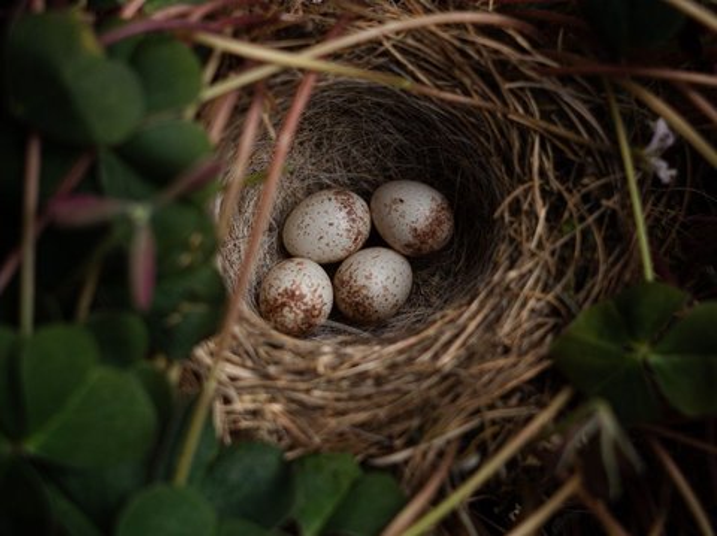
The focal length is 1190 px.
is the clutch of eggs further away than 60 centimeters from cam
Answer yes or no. No
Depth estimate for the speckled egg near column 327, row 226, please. The speckled egg near column 327, row 226 appears at a camera distance of 26.6 centimeters.
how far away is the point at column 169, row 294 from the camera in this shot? The image puts the point at column 169, row 294 at a depth of 17.1 centimeters.
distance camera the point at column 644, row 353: The camera is separated from the point at column 644, row 353 by 19.3 centimeters.
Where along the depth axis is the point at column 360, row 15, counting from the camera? From where the picture was taken, the point at column 360, row 15 is about 21.7 centimeters away.
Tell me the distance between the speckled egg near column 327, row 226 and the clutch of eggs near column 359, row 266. In the real scene, the speckled egg near column 327, row 226 and the clutch of eggs near column 359, row 266 are separated by 1.1 centimeters, point to point.
